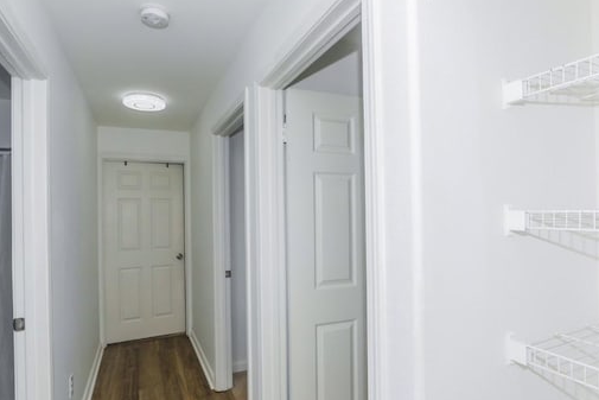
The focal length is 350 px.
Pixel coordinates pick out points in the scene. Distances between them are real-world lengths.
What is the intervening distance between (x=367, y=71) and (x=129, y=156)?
11.2 feet

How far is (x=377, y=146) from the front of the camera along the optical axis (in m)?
0.82

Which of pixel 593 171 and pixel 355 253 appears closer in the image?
pixel 593 171

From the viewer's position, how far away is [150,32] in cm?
179

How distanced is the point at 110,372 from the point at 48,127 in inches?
93.8

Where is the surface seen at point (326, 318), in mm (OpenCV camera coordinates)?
(139, 623, 1867)

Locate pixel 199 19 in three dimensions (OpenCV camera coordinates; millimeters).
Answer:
(-485, -872, 1693)

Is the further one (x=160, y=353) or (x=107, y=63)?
(x=160, y=353)

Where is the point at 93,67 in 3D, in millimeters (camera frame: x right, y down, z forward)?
(-1313, -843, 2185)

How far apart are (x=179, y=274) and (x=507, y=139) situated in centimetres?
377

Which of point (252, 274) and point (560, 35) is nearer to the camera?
point (560, 35)

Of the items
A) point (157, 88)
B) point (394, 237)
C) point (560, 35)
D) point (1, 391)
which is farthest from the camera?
point (157, 88)

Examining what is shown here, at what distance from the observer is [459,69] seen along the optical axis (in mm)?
828

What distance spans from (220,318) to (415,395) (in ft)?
7.00

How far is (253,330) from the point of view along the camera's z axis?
183cm

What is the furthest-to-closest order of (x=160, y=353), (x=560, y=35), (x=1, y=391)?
1. (x=160, y=353)
2. (x=1, y=391)
3. (x=560, y=35)

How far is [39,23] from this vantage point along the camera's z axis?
1451 mm

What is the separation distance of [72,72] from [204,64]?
0.85 meters

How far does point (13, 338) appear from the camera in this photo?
56.3 inches

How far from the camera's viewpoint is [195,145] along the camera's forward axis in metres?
3.59

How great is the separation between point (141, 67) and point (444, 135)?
2055 millimetres

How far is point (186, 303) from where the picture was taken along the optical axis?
3.97m

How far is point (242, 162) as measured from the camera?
123 inches
